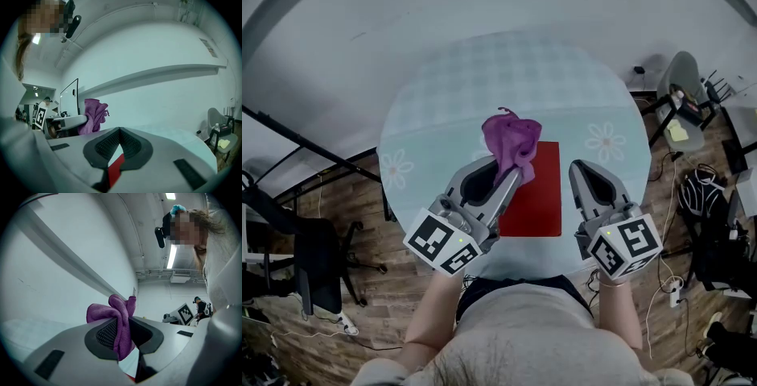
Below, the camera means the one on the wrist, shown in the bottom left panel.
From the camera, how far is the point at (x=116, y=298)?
Estimated at 4.9 inches.
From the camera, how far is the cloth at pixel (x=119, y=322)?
Depth: 4.0 inches.
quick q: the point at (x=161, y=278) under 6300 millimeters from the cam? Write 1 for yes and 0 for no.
1
